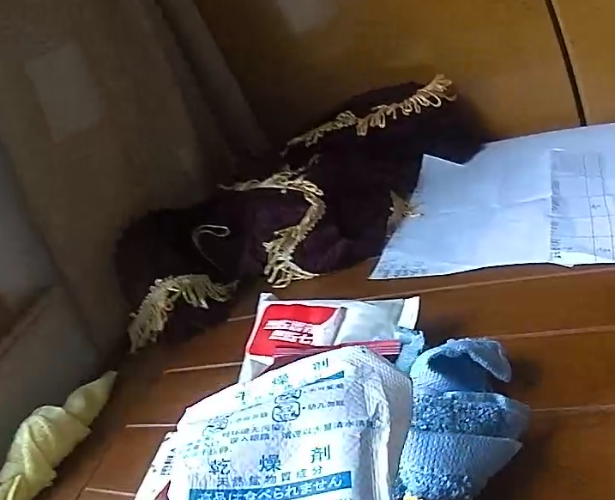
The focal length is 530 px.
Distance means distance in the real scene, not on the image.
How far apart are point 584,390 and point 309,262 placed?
26.8 cm

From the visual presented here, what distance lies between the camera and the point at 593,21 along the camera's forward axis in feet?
1.58

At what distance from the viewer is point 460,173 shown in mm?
541

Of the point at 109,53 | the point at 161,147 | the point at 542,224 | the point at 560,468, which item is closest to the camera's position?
the point at 560,468

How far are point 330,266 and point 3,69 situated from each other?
34.7 cm

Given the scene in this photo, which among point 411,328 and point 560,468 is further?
point 411,328

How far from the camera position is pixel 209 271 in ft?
1.59

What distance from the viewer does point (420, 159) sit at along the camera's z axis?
1.826 feet

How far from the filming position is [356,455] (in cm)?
10.6

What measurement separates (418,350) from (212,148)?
0.44m

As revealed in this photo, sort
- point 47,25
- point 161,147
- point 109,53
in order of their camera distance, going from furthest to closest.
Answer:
point 161,147, point 109,53, point 47,25

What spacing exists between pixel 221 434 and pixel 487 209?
385mm

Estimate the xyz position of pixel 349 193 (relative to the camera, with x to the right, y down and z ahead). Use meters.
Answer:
(0.039, -0.052, 0.486)

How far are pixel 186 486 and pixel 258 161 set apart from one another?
53.3 cm

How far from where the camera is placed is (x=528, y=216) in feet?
1.35

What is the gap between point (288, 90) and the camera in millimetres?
661

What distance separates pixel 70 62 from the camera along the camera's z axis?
1.498 ft

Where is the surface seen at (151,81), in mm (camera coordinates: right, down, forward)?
(-161, -188, 535)

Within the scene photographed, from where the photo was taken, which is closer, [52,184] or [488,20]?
[52,184]

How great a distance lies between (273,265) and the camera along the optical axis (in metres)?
0.48

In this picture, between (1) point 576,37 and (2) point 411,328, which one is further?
(1) point 576,37

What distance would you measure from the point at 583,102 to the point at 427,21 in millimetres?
197

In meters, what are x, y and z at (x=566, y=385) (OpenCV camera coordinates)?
(0.139, 0.064, 0.250)
